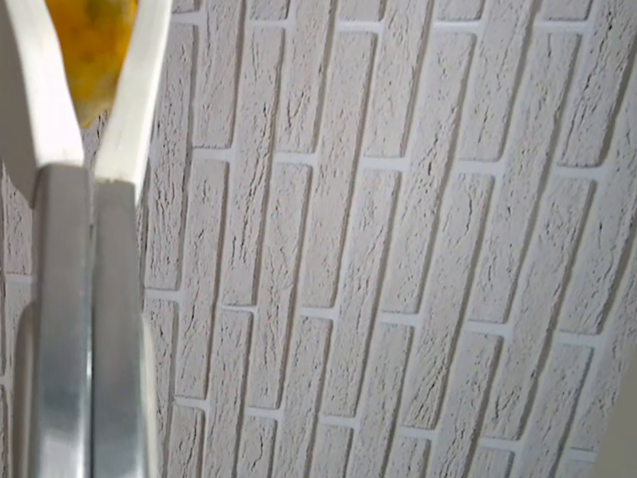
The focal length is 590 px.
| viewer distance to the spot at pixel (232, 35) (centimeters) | 64.5 |
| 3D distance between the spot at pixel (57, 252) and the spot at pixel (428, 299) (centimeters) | 72.8 |
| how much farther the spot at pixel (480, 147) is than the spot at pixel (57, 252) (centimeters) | 66.9 |
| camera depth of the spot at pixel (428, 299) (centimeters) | 77.9 |
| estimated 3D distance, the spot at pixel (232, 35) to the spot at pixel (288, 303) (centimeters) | 29.9 |
